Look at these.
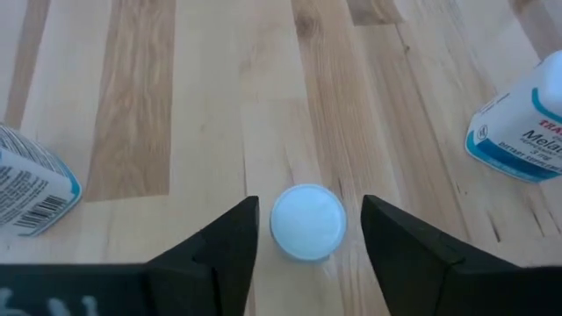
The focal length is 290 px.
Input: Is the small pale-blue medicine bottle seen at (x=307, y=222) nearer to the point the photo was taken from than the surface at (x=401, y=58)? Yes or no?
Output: yes
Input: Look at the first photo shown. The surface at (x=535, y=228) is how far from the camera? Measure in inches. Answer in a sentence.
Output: The estimated depth of the surface at (x=535, y=228) from the camera is 6.4 inches.
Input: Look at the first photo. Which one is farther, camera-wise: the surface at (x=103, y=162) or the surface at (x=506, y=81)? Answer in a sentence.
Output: Depth comparison of the surface at (x=103, y=162) and the surface at (x=506, y=81): the farther is the surface at (x=506, y=81).
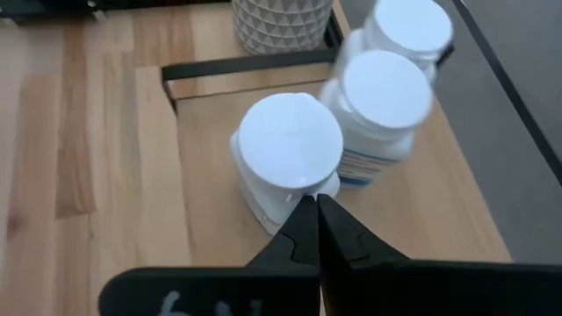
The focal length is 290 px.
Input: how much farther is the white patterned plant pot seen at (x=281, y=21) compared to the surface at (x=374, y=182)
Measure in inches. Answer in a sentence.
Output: Seen from the camera, the white patterned plant pot seen at (x=281, y=21) lies further off than the surface at (x=374, y=182) by about 5.7 inches.
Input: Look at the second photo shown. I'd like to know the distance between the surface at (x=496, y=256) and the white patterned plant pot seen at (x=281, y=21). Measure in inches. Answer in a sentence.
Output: The real-world distance between the surface at (x=496, y=256) and the white patterned plant pot seen at (x=281, y=21) is approximately 11.9 inches.
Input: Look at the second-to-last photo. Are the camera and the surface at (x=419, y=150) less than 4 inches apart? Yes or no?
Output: no
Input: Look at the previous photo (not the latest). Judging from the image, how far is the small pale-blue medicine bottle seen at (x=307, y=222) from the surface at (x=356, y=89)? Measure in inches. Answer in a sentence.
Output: Going straight from the small pale-blue medicine bottle seen at (x=307, y=222) to the surface at (x=356, y=89) covers 5.0 inches.
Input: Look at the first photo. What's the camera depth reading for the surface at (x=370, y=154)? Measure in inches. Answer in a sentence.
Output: Relative to the camera, the surface at (x=370, y=154) sits at a depth of 7.0 inches.
